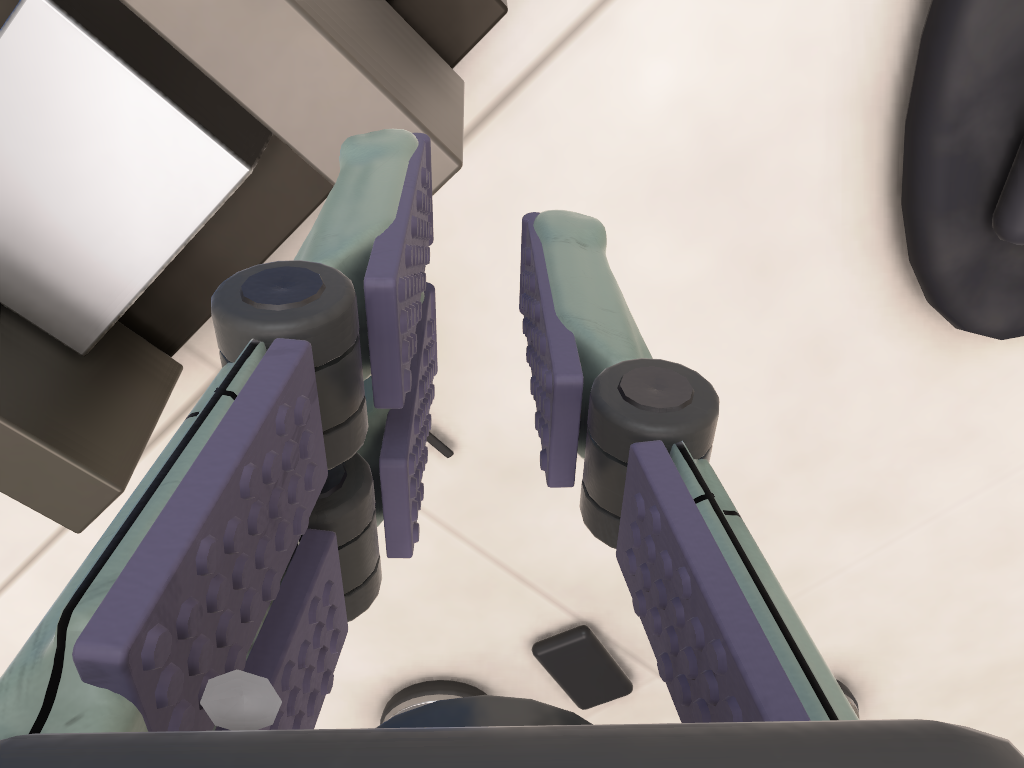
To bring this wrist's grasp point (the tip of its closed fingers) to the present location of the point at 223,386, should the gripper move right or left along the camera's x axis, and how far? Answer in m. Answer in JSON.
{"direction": "left", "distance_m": 0.021}

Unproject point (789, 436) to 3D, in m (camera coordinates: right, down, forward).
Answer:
(0.179, 0.034, 0.556)

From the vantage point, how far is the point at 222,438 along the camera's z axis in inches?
2.82

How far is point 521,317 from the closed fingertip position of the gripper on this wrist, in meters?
0.366

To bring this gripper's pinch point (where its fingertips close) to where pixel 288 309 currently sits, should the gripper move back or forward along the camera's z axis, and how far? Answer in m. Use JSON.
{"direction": "back", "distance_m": 0.045}

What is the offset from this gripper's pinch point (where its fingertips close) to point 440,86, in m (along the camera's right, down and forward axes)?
(-0.020, -0.095, 0.177)

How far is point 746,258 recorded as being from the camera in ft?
1.575

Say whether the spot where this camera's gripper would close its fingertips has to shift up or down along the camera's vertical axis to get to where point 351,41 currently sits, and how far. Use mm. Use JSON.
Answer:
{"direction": "up", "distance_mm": 92}

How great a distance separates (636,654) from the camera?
68.0 centimetres

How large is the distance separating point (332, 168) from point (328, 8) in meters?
0.047

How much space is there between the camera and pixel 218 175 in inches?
12.76

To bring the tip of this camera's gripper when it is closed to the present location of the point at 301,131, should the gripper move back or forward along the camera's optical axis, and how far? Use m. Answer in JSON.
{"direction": "forward", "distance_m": 0.131}

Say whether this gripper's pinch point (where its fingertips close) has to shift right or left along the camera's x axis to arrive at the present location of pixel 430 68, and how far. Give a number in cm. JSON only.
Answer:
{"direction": "left", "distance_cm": 2.4}

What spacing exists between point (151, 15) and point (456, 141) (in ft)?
0.311

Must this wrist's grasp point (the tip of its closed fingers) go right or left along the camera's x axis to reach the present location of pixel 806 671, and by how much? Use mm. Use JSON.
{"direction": "right", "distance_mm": 29}

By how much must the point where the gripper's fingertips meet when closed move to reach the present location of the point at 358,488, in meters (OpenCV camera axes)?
(-0.013, 0.023, -0.028)

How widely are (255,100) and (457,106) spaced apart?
0.079 meters

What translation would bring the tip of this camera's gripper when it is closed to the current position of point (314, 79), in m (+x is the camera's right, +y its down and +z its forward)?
(-0.053, -0.079, 0.122)

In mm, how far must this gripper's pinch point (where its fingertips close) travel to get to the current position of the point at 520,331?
371

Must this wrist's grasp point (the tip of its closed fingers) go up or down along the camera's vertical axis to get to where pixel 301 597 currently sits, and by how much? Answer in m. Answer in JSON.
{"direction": "down", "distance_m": 0.033}
